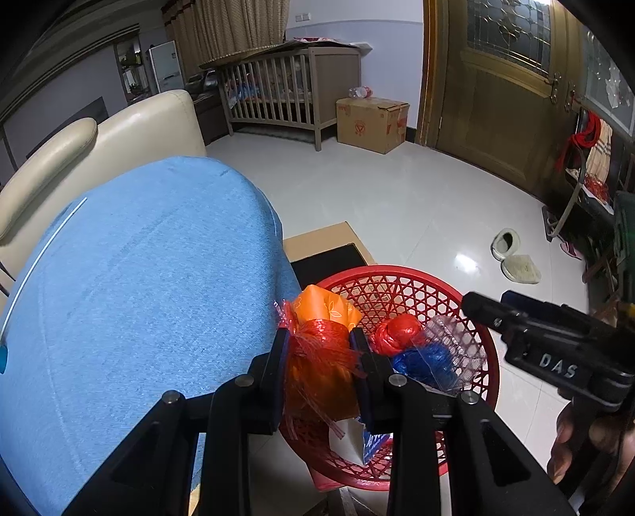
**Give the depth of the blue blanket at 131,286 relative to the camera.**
22.9 cm.

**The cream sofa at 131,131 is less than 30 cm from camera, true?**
No.

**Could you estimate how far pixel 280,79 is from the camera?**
145.6 cm.

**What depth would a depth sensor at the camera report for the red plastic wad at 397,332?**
27.9 cm.

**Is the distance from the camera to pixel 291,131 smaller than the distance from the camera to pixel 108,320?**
No.

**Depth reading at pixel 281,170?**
160.9 cm.

